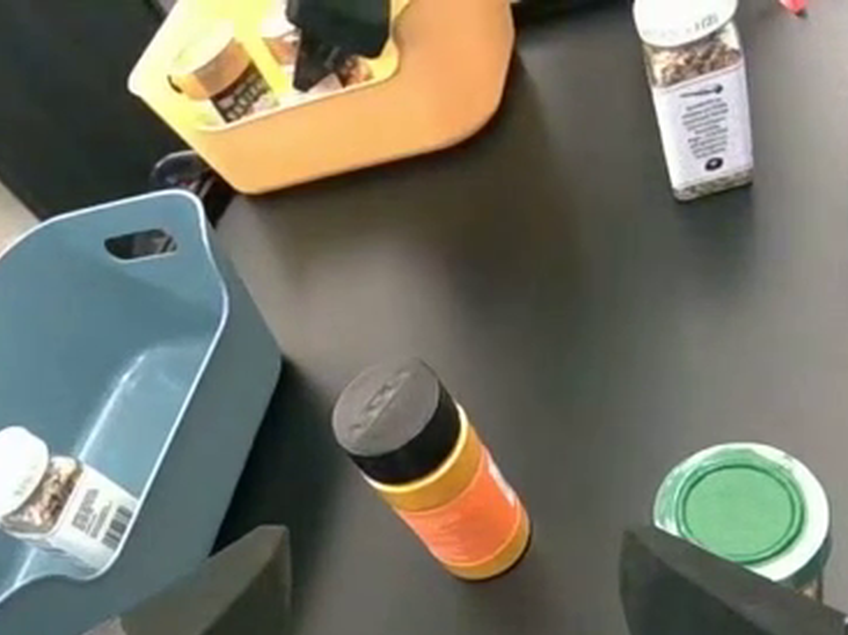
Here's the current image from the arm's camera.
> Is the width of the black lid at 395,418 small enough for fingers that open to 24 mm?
no
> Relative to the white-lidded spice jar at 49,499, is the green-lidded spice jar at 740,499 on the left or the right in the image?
right
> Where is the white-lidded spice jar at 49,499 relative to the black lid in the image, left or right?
left
